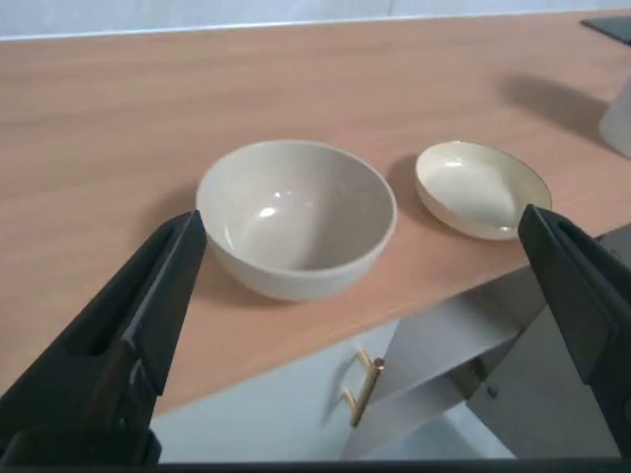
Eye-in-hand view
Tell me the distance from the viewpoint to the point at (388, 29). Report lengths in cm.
77.7

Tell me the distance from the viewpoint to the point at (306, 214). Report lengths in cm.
35.4

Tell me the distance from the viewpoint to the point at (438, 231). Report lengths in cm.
37.4

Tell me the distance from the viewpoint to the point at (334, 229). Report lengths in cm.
34.5

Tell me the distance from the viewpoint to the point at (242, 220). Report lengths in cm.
33.3

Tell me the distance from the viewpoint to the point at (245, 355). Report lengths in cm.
26.7

